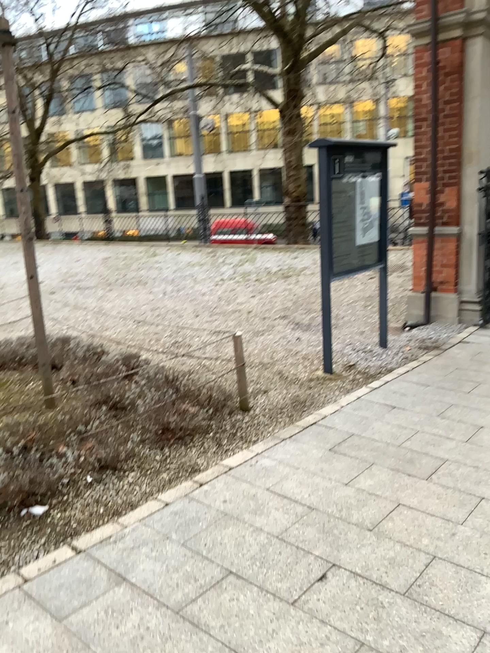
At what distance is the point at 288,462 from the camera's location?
312 centimetres

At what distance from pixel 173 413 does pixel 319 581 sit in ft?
5.61

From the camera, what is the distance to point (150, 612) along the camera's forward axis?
1.95 metres

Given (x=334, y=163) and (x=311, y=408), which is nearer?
(x=311, y=408)

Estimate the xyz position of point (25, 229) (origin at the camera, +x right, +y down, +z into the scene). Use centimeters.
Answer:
(-145, -60, 361)

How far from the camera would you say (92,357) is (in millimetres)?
4449

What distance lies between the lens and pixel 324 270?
15.2 feet

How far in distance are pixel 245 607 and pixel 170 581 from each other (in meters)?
0.34

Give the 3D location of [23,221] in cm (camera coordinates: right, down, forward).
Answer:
(-147, -65, 360)

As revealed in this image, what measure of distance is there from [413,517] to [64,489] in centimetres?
175

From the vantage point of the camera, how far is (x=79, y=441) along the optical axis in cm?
319

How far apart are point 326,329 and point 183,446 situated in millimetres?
1805

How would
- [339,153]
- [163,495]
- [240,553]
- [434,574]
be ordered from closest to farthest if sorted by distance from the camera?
[434,574], [240,553], [163,495], [339,153]

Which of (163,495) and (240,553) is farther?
(163,495)

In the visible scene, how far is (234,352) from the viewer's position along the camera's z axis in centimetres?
407

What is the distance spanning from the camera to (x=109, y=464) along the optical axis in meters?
3.17

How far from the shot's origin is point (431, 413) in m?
3.73

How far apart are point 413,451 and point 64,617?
206cm

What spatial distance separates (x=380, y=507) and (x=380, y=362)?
2463mm

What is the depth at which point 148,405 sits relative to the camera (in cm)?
360

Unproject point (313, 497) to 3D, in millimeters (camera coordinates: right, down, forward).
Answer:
(350, 890, 2711)

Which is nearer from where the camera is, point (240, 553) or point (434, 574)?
point (434, 574)

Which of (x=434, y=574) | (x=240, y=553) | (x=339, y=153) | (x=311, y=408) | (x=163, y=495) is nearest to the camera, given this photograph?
(x=434, y=574)
